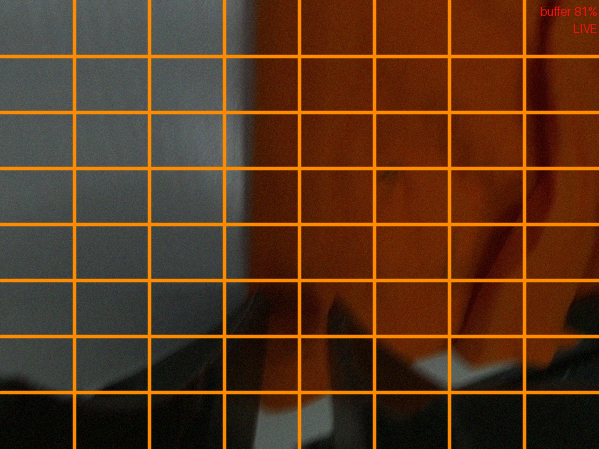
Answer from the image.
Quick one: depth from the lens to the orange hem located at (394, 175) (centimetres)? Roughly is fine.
About 15 cm.

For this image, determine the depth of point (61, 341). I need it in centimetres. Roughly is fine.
It's roughly 13 cm from the lens.

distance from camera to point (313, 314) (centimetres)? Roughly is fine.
16 cm or so.

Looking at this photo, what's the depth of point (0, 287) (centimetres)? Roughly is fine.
Estimated at 11 cm.

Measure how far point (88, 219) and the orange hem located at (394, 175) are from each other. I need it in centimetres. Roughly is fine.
My estimate is 9 cm.

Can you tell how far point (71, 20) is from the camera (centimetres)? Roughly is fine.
Estimated at 10 cm.

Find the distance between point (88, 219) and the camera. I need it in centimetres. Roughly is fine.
It's 12 cm away.

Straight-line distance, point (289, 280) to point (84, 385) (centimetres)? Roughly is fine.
Close to 7 cm.

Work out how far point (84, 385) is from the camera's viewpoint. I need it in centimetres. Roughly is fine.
Looks like 13 cm.

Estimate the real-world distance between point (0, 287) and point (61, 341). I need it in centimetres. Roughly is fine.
Around 2 cm, point to point.

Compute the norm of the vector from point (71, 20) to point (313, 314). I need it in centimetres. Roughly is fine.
About 11 cm apart.

